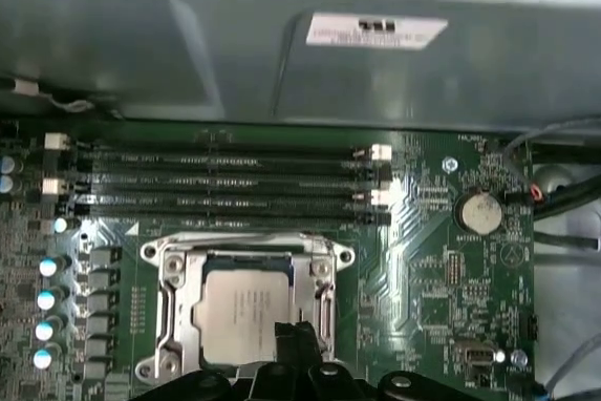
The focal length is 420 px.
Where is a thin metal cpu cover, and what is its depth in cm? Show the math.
Location: (227, 286)
Edges: (157, 308), (334, 308)
Size in the image = 334 - 157 = 177 px
Physical size ≈ 8.2 cm
Depth = focal length × physical size / size in the image = 420 × 8.2 / 177 = 19.5 cm
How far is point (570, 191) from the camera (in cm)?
21.8
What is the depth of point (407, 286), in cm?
20.3
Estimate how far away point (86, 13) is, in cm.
9.6
